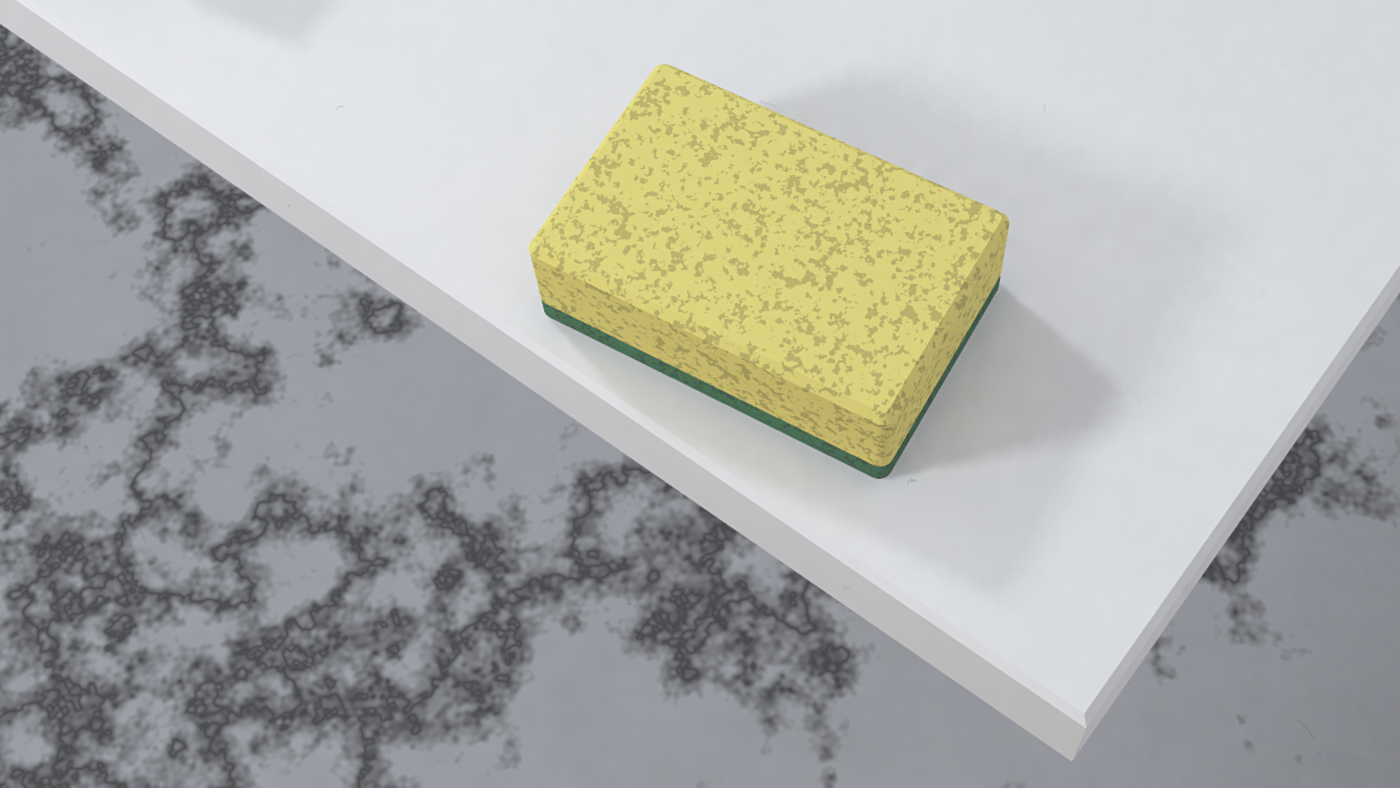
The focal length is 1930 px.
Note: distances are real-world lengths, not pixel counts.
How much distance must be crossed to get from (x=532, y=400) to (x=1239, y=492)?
0.92m

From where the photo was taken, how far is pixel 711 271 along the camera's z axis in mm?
447

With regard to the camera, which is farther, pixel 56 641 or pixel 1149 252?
pixel 56 641

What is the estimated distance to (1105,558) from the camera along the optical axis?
444 millimetres

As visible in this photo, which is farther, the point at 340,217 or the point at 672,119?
the point at 340,217

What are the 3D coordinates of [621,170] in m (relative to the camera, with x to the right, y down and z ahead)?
(-0.019, -0.054, 0.461)

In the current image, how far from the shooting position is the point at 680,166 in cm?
46.1

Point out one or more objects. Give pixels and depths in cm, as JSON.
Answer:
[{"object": "sponge", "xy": [770, 267], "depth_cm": 44.7}]

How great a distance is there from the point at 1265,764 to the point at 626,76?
0.84 m

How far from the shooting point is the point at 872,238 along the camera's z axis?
1.473 feet

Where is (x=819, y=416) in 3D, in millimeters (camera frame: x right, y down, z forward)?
(27, 5, 442)

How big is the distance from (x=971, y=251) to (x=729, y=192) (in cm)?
5.9

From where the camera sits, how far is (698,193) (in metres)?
0.46

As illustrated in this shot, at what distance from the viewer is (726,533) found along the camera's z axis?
128.4 cm

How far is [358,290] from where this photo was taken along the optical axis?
1385mm

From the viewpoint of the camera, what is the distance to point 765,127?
0.47m

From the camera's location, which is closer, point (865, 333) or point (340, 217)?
point (865, 333)

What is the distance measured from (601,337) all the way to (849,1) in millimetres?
123
